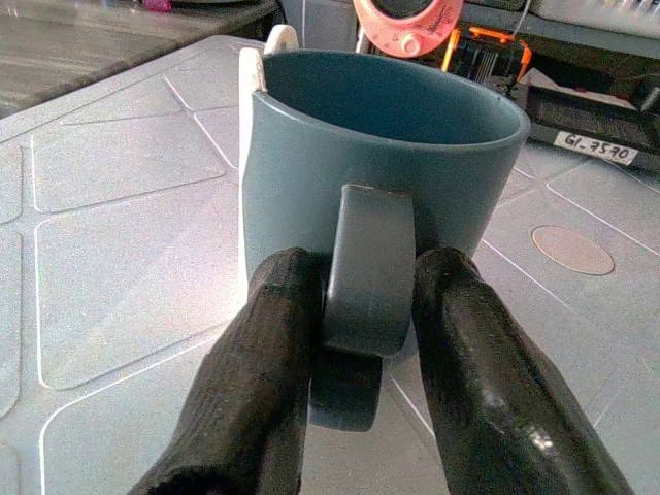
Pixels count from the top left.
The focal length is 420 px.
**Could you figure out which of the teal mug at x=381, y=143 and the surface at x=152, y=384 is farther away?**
surface at x=152, y=384

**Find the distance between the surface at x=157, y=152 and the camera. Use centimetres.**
26.1

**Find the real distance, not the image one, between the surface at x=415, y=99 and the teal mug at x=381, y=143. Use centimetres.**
8.4

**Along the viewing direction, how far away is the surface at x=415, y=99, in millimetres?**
157

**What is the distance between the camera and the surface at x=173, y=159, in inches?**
10.1

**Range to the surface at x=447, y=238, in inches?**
4.1

